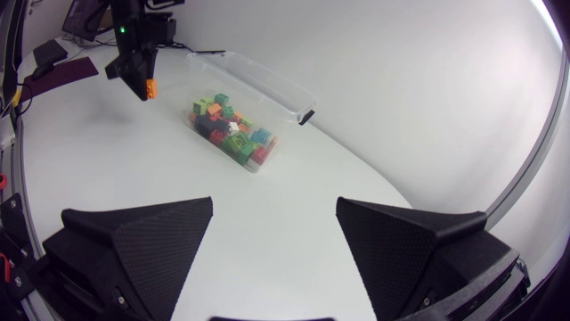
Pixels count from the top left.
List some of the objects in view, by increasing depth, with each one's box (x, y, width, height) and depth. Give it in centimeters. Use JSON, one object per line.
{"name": "clear plastic container", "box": [186, 52, 132, 120], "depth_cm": 37.3}
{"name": "blue block", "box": [250, 128, 21, 16], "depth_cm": 38.7}
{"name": "green block", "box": [214, 94, 15, 12], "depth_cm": 38.8}
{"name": "green block", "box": [221, 106, 13, 13], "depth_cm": 39.9}
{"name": "red block", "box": [250, 146, 18, 19], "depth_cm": 41.3}
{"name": "green block", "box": [228, 132, 21, 20], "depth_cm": 42.7}
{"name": "green block", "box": [193, 101, 15, 14], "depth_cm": 43.0}
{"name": "green block", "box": [234, 144, 21, 21], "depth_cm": 43.2}
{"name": "red block", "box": [209, 130, 18, 16], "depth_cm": 44.6}

